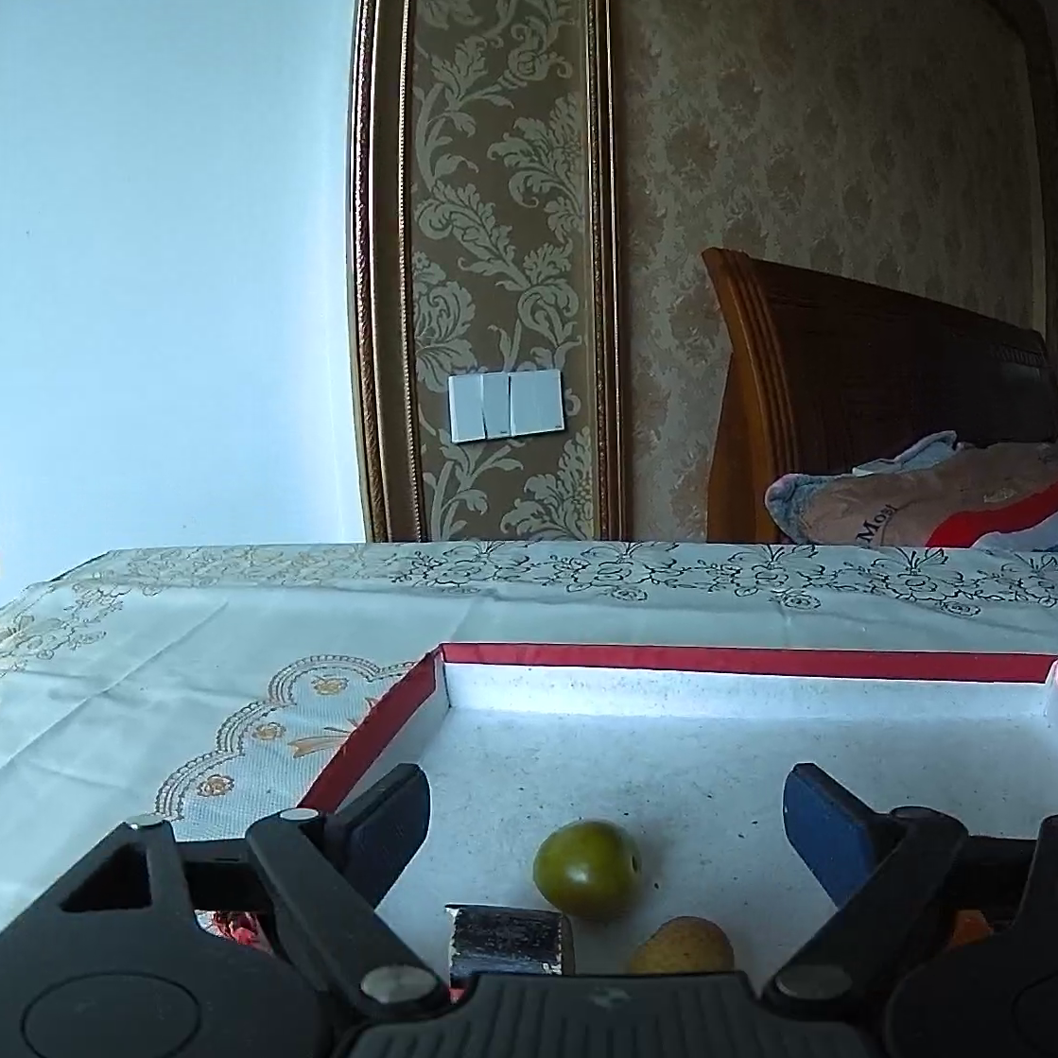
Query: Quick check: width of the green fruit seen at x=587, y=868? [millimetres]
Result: Something like 34 mm.
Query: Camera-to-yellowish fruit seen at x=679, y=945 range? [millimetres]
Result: Its depth is about 166 mm.
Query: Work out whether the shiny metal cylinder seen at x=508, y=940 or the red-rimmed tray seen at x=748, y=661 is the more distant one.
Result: The farther one is the red-rimmed tray.
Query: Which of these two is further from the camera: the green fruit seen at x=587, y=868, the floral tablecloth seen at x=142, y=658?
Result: That's the floral tablecloth.
